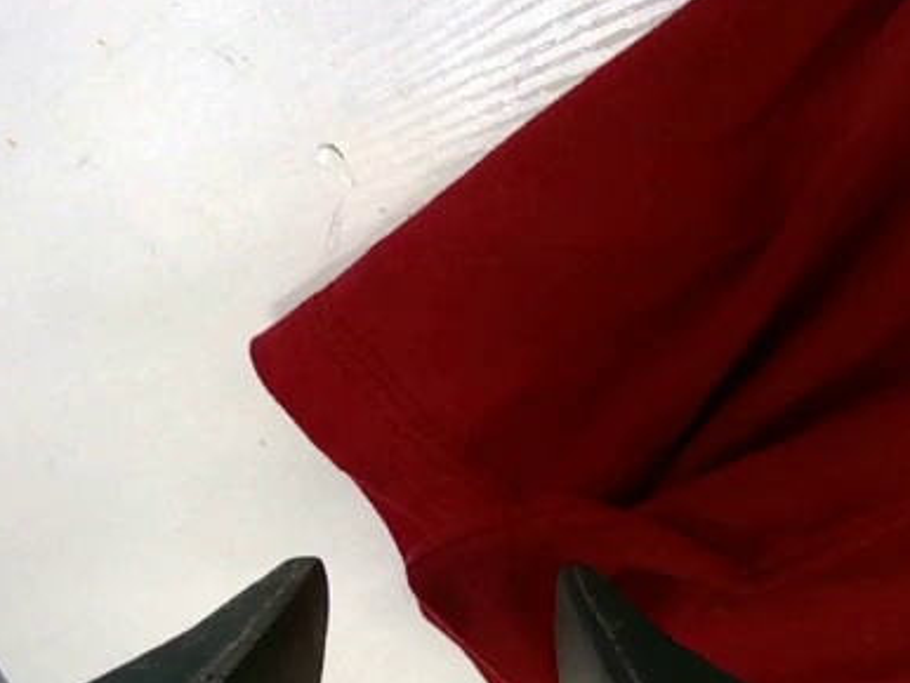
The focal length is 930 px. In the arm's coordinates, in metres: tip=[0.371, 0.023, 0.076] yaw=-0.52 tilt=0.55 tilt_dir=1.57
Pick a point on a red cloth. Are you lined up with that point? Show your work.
Red cloth: at (826, 330)
Where the gripper would land: (484, 517)
Gap right in the picture ≈ 0.056 m
Gap up in the picture ≈ 0.035 m
Picture right, in the arm's axes = (cos(yaw), sin(yaw)) = (cos(-0.52), sin(-0.52)) = (0.868, -0.497)
Picture up, in the arm's axes = (-sin(yaw), cos(yaw)) = (0.497, 0.868)
Move = gap right * picture right + gap up * picture up = 0.056 * (0.868, -0.497) + 0.035 * (0.497, 0.868) = (0.066, 0.003) m
Goal = tip + move = (0.371, 0.023) + (0.066, 0.003) = (0.437, 0.026) m
Distance to move = sqrt(0.066^2 + 0.003^2) = 0.066 m
Lined up (within 0.02 m)? 0.066 >= 0.02, so no
